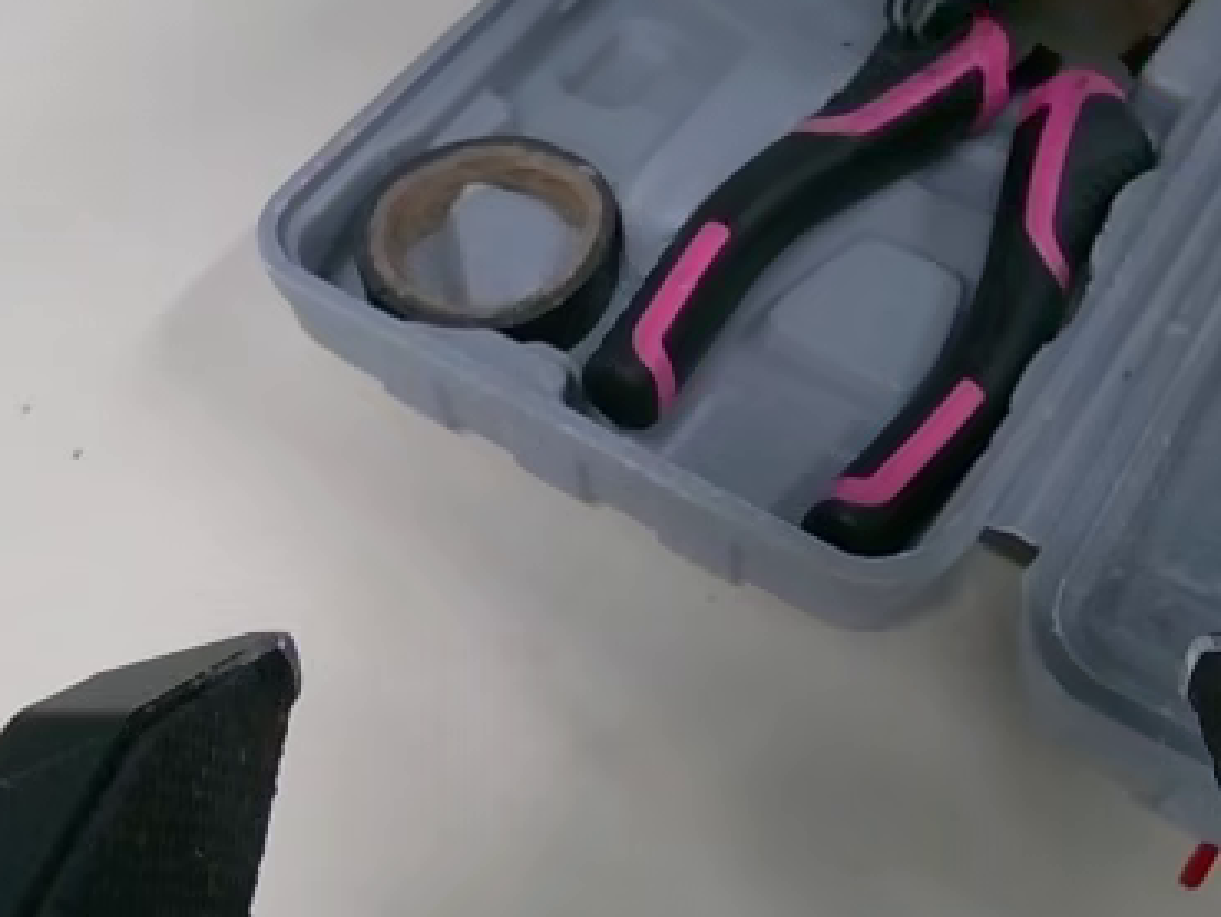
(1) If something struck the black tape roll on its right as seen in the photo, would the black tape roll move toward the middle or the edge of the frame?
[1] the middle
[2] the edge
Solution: 2
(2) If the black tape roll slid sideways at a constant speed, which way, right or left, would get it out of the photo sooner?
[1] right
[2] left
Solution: 2
